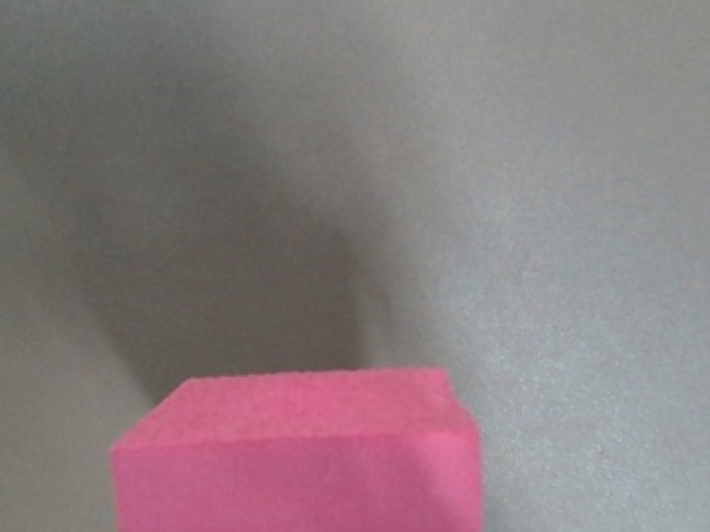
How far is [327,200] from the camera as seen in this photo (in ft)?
0.78

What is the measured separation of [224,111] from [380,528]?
15.2 cm

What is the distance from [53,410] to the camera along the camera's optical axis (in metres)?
0.25

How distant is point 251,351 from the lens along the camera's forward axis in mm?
243

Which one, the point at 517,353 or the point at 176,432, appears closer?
the point at 176,432

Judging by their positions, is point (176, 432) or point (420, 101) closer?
point (176, 432)

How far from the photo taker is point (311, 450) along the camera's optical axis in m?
0.12

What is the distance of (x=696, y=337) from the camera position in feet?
0.78

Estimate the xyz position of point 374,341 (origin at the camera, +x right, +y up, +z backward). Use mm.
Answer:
(6, -23, -241)

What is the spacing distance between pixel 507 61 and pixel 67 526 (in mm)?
201

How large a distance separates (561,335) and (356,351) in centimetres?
6.4

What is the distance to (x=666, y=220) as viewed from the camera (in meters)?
0.23

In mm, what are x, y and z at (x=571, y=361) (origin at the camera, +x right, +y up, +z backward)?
(67, -30, -240)

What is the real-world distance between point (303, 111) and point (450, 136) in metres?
0.04

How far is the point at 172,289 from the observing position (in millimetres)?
242

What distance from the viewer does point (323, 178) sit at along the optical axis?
237mm

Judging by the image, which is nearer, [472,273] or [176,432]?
[176,432]

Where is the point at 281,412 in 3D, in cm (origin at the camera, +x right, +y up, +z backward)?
(-1.3, -2.6, -14.0)

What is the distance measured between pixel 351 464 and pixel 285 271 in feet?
0.42

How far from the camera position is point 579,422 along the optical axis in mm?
242

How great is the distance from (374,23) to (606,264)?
0.332 ft
